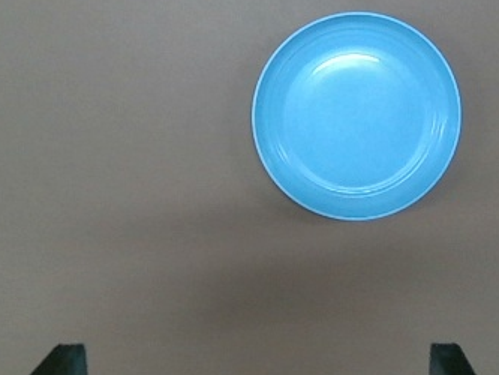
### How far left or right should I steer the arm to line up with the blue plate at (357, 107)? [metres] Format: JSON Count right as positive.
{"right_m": 0.068}

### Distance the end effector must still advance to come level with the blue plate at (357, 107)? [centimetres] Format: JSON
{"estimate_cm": 40.8}

